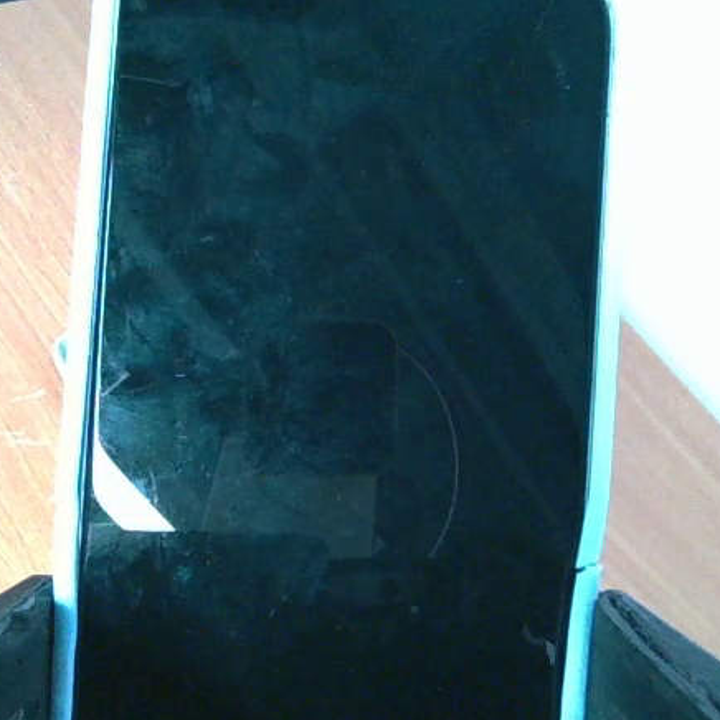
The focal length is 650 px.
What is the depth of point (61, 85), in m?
0.507
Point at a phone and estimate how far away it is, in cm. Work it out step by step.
Location: (339, 349)
Opposite edges: (67, 385), (612, 401)
Span in pixels = sqrt((612 - 67)**2 + (401 - 385)**2) = 545 px
Real span ~ 7.9 cm
Depth = focal length * real span / span in pixels = 650 * 7.9 / 545 = 9.4 cm
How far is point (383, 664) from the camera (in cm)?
8.9
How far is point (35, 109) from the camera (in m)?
0.488
